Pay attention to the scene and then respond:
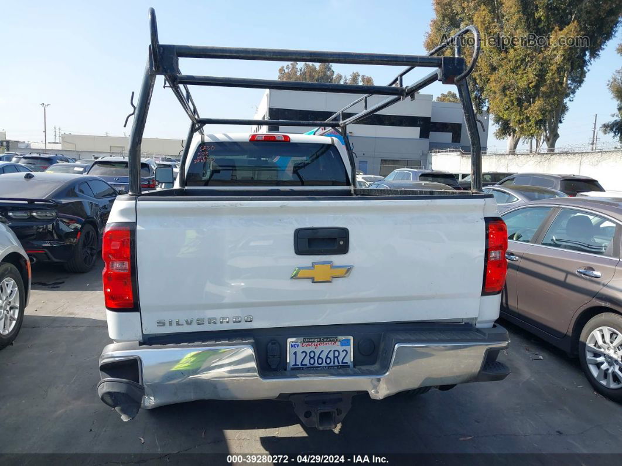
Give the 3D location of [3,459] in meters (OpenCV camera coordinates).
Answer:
(-1.94, 1.42, 2.79)

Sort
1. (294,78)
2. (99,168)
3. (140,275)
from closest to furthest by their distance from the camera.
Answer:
1. (140,275)
2. (99,168)
3. (294,78)

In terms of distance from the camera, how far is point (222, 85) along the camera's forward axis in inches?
119

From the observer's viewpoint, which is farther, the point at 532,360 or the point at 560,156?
the point at 560,156

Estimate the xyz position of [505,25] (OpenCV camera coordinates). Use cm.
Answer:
(1112, -1184, 2528)

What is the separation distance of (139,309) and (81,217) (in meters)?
5.62

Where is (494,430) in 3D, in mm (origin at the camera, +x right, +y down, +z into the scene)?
(1347, 1453, 3258)

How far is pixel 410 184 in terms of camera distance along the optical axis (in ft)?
39.5

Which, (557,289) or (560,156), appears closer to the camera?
(557,289)

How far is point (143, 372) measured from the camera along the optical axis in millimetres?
2289

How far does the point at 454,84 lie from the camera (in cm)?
274

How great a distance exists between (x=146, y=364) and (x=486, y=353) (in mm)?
1888

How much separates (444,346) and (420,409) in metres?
1.30

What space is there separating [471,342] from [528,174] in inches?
443

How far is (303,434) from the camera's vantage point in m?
3.12

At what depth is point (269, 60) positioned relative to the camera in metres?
2.60

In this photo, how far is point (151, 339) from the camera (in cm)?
242

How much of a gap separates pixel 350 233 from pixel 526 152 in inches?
1122

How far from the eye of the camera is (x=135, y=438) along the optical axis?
3.03 meters

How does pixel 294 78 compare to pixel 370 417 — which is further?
pixel 294 78

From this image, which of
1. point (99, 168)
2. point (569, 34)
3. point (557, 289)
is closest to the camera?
point (557, 289)

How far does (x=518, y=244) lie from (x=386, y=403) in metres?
2.58

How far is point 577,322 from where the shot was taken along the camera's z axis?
13.4ft
